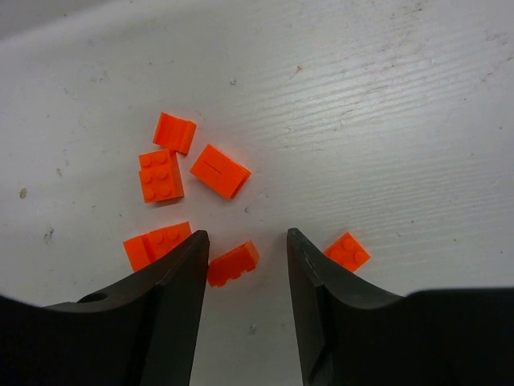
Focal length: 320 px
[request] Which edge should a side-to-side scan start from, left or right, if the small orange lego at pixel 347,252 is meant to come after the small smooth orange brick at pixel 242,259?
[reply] Left.
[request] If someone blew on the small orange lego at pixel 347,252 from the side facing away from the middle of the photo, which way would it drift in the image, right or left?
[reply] Left.
